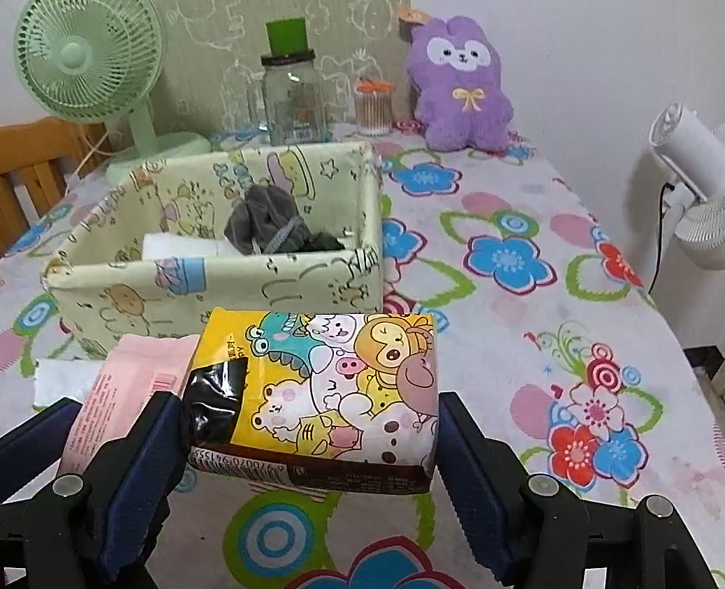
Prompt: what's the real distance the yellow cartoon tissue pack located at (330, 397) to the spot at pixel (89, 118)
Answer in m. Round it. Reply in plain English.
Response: I get 0.56 m.

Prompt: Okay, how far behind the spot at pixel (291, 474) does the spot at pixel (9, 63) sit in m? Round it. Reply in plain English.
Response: The gap is 0.43 m.

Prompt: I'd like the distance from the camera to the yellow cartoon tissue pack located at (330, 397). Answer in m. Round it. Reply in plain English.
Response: Looks like 0.11 m.

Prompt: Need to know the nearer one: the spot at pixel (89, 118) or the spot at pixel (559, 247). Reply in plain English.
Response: The spot at pixel (559, 247), by the look of it.

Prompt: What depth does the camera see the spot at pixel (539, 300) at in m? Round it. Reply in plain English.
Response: I'd estimate 0.32 m.

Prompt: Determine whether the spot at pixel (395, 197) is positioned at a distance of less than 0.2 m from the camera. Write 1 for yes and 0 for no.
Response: 0

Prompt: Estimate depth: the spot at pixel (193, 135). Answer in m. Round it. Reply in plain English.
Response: Estimated at 0.63 m.

